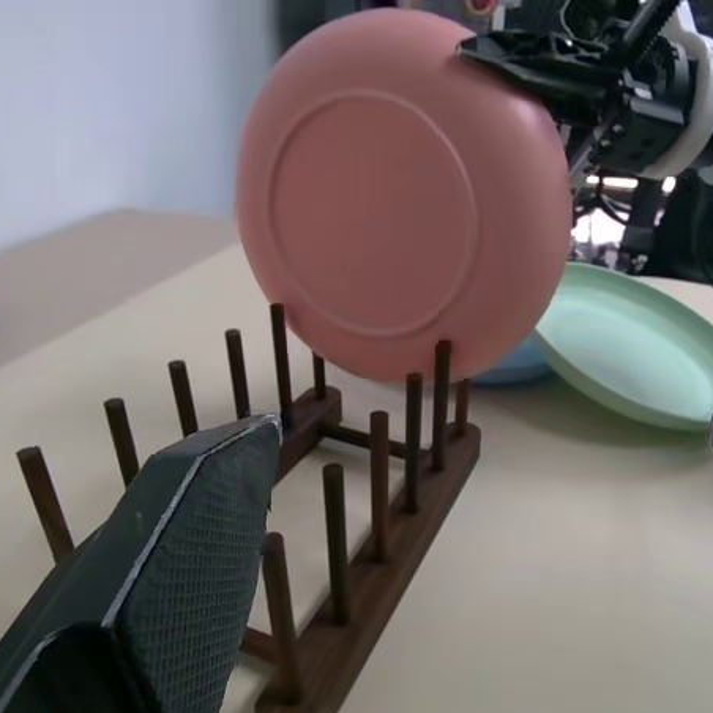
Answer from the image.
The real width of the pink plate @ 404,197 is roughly 178 millimetres.
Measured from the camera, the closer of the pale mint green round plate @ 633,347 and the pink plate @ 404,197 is the pink plate.
